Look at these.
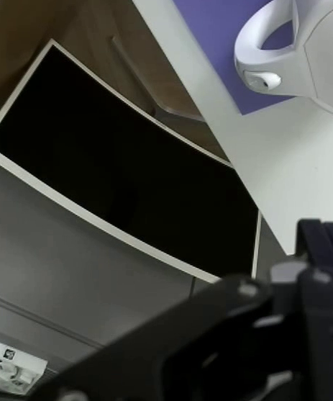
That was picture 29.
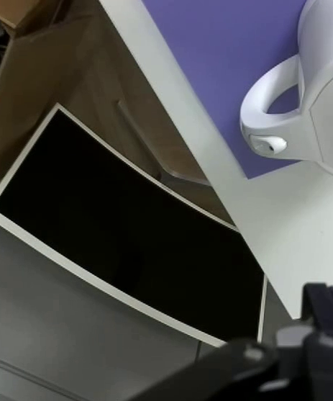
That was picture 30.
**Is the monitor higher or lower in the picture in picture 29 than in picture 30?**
higher

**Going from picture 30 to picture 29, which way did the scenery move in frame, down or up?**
up

